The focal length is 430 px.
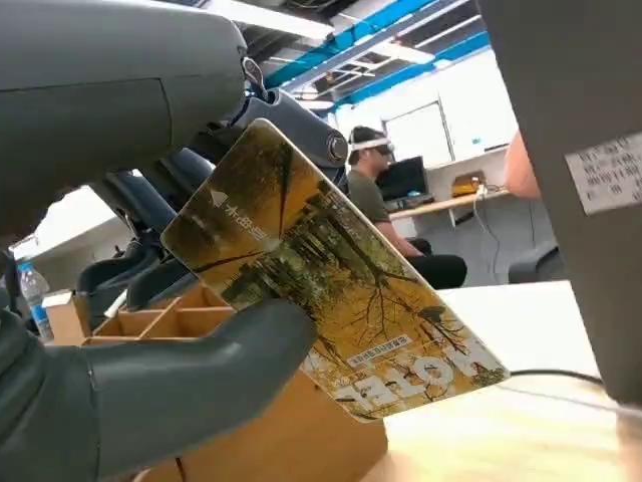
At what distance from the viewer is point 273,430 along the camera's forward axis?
7.79 inches

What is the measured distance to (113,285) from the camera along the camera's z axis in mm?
759

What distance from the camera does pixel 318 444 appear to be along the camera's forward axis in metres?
0.218

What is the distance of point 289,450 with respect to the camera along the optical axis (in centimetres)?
20.4

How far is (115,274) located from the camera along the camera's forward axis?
2.584 ft

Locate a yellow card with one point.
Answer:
(329,291)

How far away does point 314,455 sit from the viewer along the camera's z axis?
0.706 ft

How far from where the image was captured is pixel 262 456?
0.629 ft

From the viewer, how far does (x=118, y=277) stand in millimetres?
773
